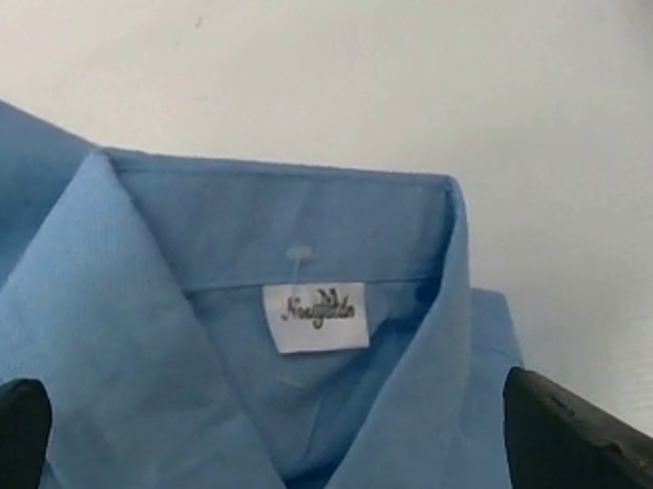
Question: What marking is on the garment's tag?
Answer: The white tag has dark, script-style lettering on it.

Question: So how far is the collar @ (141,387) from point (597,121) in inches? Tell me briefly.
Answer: The distance of the collar @ (141,387) from point (597,121) is about 11.8 inches.

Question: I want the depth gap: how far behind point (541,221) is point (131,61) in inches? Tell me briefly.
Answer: In this image, point (131,61) is behind point (541,221) by roughly 4.8 inches.

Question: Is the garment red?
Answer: No, the garment is blue.

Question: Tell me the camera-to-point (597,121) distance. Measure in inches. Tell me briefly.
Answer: Measured from the camera, point (597,121) is 15.5 inches away.

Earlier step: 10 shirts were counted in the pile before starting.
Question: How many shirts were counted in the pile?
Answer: 10 shirts

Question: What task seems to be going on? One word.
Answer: Folding

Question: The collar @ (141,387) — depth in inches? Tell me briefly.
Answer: Measured from the camera, the collar @ (141,387) is 6.5 inches away.

